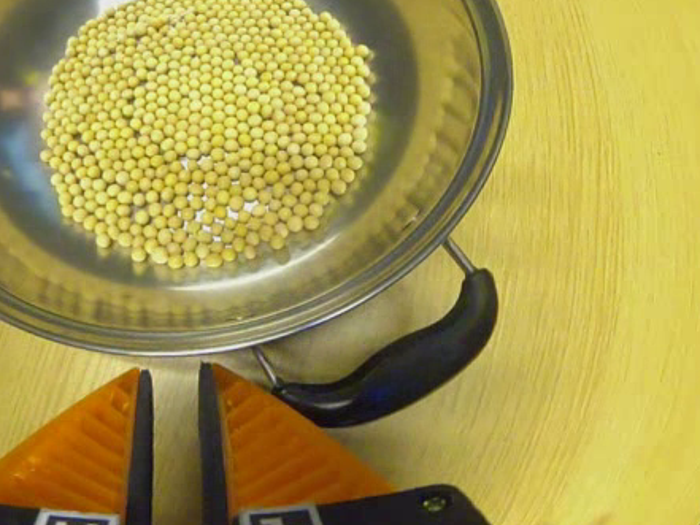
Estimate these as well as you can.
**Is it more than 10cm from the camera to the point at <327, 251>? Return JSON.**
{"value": true}

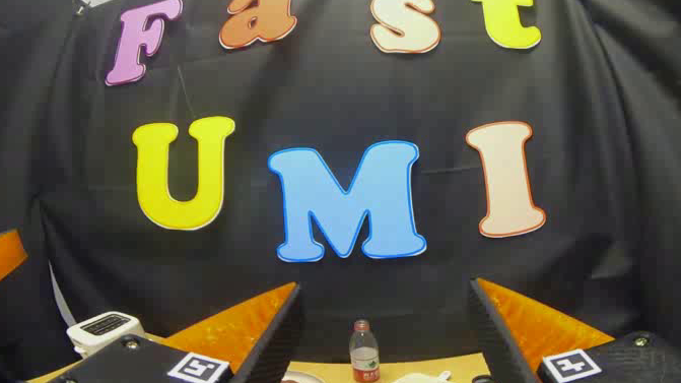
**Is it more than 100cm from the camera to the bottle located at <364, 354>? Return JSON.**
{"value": false}

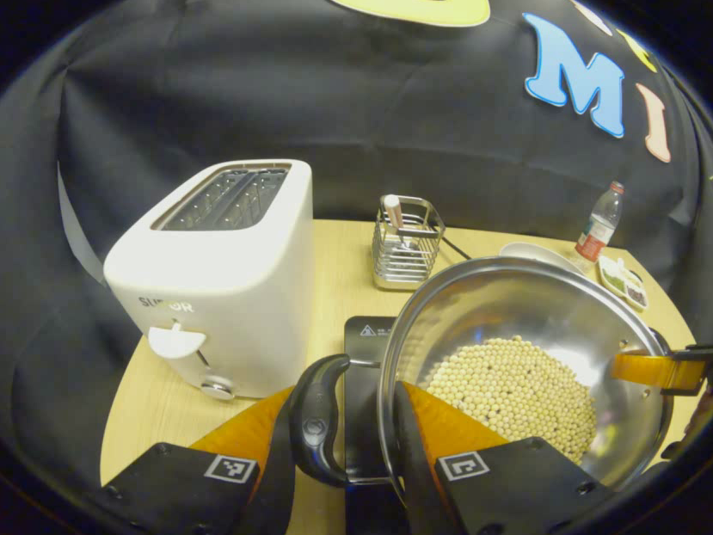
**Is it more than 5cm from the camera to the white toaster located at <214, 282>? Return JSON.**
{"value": true}

